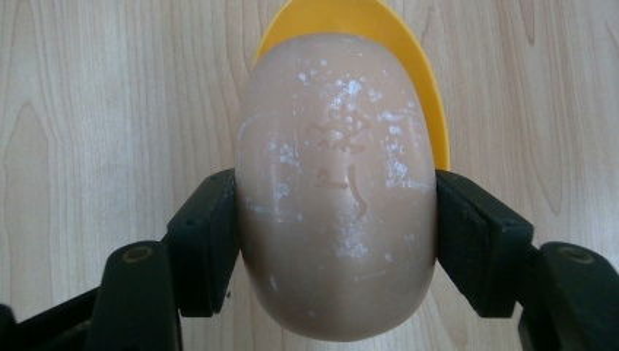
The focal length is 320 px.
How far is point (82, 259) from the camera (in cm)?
16.1
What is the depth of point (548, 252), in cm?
6.5
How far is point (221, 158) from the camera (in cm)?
16.5
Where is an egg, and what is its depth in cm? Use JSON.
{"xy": [336, 180], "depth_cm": 7.5}
